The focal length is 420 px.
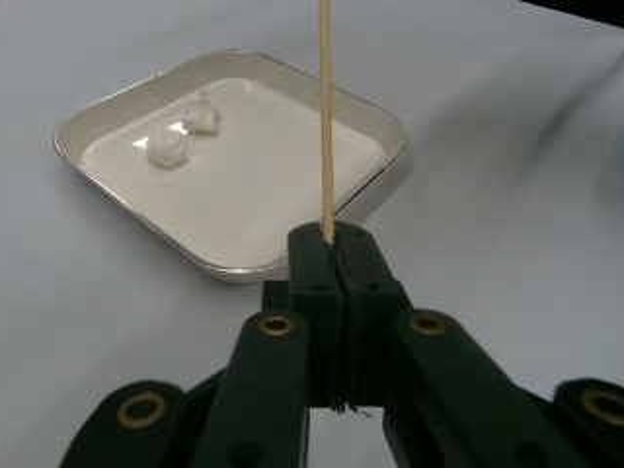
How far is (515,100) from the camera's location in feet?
1.03

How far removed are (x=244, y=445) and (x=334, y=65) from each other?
1.049 ft

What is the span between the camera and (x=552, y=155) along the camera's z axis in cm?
27.3

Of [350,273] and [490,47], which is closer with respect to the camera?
[350,273]

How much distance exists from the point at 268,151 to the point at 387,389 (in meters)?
0.19

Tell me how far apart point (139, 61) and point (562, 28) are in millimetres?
388

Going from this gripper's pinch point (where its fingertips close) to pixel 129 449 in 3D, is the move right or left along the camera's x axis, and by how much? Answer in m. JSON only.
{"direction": "left", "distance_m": 0.023}

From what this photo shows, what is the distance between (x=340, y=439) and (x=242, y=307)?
0.205 feet

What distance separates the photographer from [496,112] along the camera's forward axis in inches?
11.87

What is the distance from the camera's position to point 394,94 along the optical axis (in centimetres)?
30.5

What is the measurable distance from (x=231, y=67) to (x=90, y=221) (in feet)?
0.49

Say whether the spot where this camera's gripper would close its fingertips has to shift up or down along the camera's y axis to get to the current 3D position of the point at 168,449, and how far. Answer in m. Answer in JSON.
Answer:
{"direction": "down", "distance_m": 0.018}

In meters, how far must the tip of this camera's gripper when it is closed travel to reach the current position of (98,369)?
0.10

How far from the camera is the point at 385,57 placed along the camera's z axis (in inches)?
13.51

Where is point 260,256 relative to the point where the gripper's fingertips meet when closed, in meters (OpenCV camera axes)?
(-0.025, 0.003, 0.079)

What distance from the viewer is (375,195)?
230 mm

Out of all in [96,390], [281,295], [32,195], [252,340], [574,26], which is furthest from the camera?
[574,26]

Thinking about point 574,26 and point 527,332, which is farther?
point 574,26

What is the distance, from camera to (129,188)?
21.1 cm

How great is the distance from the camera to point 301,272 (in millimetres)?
84

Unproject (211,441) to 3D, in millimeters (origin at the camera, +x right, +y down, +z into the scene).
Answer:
(-12, 24, 48)

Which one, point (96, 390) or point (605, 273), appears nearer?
point (96, 390)

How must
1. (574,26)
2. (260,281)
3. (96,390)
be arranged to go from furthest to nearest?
(574,26) > (260,281) > (96,390)

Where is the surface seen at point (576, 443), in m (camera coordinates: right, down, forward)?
(0.034, 0.027, 0.057)

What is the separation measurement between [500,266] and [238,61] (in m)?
0.21

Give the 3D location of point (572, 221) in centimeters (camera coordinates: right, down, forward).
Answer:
(13.7, -0.7, 23.4)

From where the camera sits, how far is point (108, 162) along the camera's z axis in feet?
0.73
